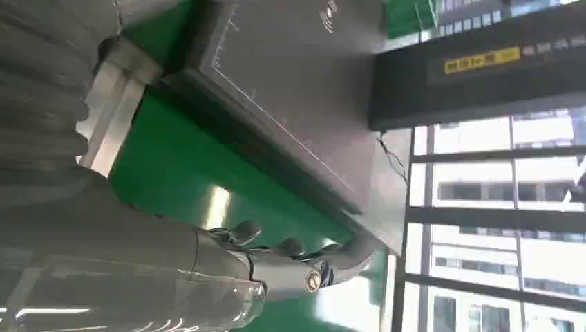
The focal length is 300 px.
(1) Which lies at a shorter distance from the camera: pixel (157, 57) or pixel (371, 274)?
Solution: Comparing pixel (157, 57) with pixel (371, 274), the nearer to the camera is pixel (157, 57).
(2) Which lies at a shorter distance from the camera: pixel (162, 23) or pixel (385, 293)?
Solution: Comparing pixel (162, 23) with pixel (385, 293), the nearer to the camera is pixel (162, 23).
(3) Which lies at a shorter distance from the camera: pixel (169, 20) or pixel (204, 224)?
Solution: Comparing pixel (169, 20) with pixel (204, 224), the nearer to the camera is pixel (169, 20).
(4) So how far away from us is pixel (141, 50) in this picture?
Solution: The depth of pixel (141, 50) is 23.8 centimeters.
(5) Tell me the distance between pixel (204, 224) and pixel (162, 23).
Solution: The 3D distance between pixel (204, 224) and pixel (162, 23) comes to 20.2 centimeters.
